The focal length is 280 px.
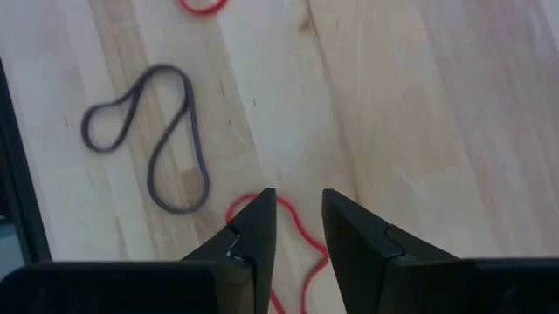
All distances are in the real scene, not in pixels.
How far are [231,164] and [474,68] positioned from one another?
11.6cm

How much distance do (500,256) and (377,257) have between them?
9.0 centimetres

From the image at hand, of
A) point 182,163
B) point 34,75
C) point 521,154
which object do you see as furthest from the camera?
point 34,75

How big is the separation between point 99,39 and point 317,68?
12.4cm

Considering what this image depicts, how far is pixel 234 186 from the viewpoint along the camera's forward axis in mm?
142

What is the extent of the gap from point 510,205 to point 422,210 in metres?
0.034

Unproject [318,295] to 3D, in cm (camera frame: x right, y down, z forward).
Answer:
(1.9, 6.6, 13.4)

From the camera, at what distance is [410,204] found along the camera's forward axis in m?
0.125

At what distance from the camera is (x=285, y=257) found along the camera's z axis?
5.40 inches

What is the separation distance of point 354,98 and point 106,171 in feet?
0.454

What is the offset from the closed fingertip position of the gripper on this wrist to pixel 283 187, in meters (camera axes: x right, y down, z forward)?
(-0.008, -0.003, 0.028)

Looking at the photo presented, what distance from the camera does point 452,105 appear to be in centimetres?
12.1

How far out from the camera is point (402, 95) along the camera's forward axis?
4.93 inches

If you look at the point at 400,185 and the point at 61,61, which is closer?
the point at 400,185

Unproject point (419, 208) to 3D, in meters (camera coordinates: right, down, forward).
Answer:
(0.062, 0.024, 0.124)

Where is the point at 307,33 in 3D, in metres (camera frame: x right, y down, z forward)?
(0.014, -0.057, 0.134)

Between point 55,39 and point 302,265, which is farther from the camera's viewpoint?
point 55,39

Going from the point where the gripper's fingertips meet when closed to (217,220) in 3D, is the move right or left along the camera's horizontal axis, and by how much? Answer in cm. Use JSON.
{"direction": "left", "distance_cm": 4.1}

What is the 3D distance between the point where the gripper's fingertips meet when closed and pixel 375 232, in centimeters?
4.0

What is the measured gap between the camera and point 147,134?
0.501ft

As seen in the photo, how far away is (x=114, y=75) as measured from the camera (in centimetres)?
15.7

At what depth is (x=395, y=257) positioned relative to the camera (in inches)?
2.37

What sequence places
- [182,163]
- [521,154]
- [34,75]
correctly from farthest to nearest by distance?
1. [34,75]
2. [182,163]
3. [521,154]

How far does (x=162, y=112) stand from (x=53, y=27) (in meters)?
0.089

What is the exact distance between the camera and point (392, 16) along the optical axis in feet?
0.412

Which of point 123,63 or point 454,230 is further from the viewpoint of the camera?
point 123,63

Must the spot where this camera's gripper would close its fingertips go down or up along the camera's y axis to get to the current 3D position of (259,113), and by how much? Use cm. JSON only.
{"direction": "up", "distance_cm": 3.9}
